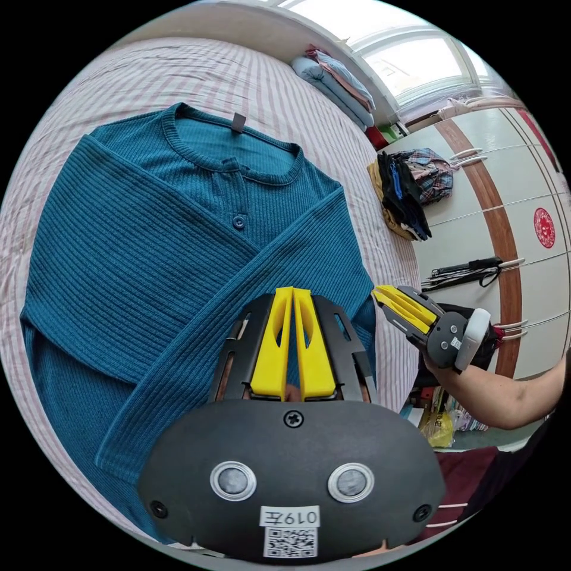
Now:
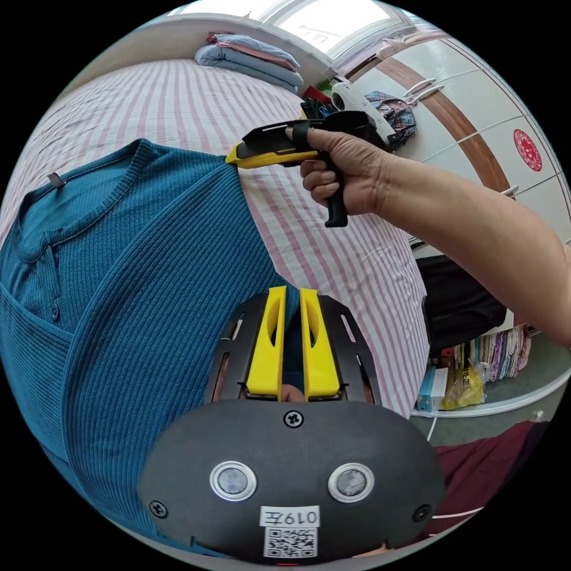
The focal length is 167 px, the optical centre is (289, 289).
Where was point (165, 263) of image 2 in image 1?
[319, 237]
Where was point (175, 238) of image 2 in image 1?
[323, 226]
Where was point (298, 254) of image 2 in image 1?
[367, 262]
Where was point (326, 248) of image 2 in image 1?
[378, 265]
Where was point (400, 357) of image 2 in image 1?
[401, 359]
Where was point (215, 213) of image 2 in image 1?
[339, 221]
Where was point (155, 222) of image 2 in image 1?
[314, 210]
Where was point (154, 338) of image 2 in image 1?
[311, 274]
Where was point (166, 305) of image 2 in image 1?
[318, 260]
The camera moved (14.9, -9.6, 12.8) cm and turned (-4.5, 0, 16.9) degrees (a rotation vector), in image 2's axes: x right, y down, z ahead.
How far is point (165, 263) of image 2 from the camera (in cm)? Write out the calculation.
Match in image 1: (319, 237)
Lens distortion: too large to triangulate
Depth ≈ 14.4 cm
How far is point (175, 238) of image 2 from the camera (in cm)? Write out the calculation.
Match in image 1: (323, 226)
Lens distortion: too large to triangulate
Depth ≈ 15.5 cm
